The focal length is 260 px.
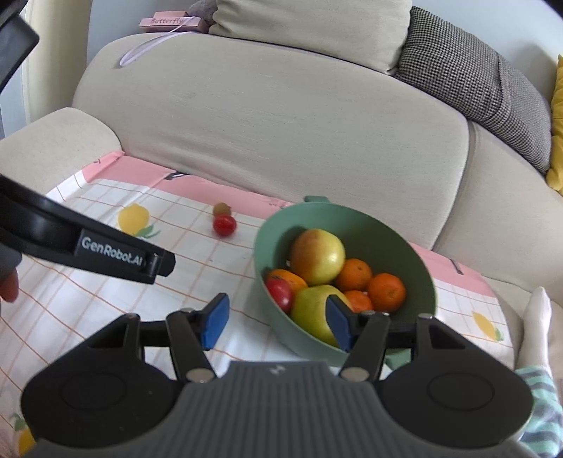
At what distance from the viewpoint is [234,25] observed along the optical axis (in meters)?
0.411

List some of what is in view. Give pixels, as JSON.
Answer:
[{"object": "red tomato", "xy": [279, 292]}, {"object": "pink box", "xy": [169, 22]}]

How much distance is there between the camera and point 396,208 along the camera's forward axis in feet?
1.525

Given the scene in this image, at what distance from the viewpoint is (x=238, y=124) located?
45.1cm

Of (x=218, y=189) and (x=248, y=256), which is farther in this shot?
(x=218, y=189)

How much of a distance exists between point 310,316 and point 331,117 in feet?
1.171

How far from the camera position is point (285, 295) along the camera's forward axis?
23.5cm

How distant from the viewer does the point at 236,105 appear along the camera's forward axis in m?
0.440

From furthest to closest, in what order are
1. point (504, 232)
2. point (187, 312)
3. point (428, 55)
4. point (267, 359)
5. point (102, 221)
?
point (504, 232) > point (428, 55) > point (102, 221) > point (267, 359) > point (187, 312)

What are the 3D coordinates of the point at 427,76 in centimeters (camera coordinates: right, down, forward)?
(30.3, -32.9, 40.2)

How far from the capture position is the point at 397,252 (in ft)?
0.975

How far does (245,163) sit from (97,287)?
1.103ft

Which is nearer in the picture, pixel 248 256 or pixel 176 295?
pixel 176 295

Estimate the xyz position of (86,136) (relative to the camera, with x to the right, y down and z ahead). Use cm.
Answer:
(-42.9, -22.4, 43.8)

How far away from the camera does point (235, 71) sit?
42.4 centimetres

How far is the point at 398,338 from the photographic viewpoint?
0.081 metres

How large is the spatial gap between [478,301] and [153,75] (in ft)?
2.554

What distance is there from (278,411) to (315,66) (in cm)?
51.6
